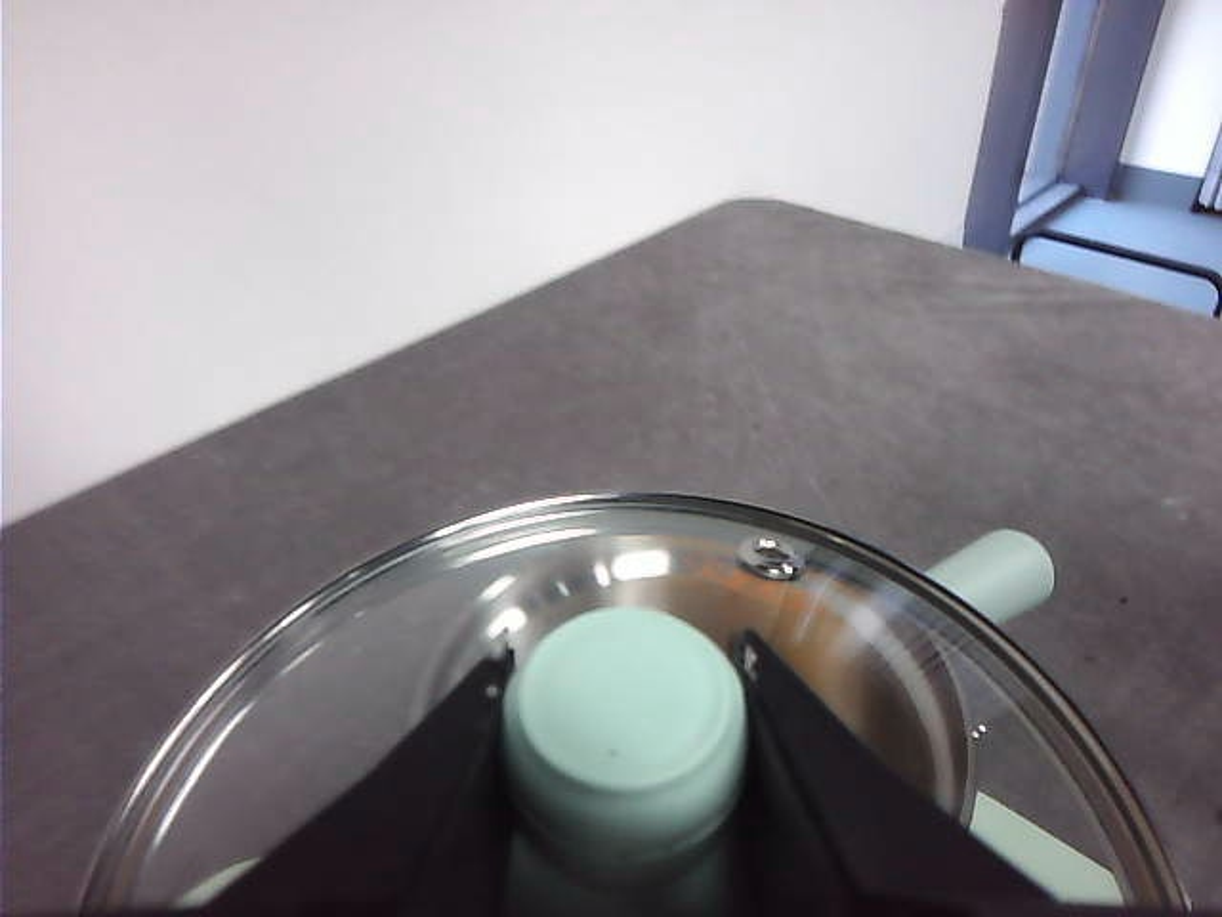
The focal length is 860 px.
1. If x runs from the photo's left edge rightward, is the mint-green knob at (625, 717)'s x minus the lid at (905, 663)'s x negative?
yes
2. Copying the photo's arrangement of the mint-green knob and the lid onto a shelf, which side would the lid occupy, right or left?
right
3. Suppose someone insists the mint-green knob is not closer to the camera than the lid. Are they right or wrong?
wrong
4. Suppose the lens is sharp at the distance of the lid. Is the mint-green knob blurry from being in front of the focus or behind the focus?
in front of the focus
